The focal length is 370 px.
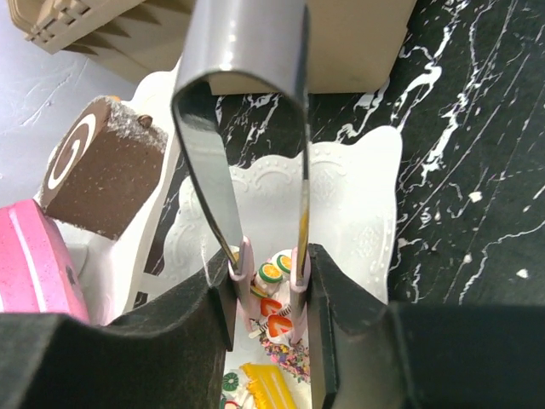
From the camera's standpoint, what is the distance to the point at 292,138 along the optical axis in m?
0.335

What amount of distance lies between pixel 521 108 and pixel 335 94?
148 millimetres

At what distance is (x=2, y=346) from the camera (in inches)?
1.31

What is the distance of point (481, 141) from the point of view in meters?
0.210

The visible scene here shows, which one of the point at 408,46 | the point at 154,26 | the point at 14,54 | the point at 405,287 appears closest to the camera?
the point at 405,287

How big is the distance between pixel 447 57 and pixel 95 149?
9.06 inches

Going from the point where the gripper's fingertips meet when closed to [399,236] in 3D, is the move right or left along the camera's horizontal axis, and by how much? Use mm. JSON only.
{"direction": "right", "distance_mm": 78}

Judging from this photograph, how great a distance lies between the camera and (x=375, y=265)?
8.16 inches

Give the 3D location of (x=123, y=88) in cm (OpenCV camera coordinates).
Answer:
(-23.5, -18.3, 59.5)

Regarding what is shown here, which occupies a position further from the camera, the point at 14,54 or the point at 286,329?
the point at 14,54

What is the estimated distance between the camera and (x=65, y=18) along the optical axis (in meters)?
0.326

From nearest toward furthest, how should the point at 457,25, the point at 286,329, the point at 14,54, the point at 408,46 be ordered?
the point at 286,329 < the point at 457,25 < the point at 408,46 < the point at 14,54

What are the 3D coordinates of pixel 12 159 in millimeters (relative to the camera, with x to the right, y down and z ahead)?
(-366, -63, 537)

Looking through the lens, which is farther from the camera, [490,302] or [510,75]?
[510,75]

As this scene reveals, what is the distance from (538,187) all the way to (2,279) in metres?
0.241

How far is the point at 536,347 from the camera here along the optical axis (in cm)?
3.0

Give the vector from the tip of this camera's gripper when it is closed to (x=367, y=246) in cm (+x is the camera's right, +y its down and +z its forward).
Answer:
(5.7, 0.6, 7.0)

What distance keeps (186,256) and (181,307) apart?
0.279 metres

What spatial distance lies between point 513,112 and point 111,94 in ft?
1.829

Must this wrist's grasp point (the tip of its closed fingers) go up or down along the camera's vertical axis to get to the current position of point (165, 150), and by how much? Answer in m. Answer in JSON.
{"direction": "up", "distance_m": 0.043}

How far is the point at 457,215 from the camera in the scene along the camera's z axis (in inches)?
8.01

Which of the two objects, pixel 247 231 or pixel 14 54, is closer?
pixel 247 231

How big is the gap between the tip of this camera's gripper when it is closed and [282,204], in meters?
0.152

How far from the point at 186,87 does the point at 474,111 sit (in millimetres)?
204

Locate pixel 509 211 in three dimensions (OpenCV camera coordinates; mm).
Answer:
(124, 4, 185)

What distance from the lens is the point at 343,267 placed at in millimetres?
233

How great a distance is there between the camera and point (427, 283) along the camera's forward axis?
201 mm
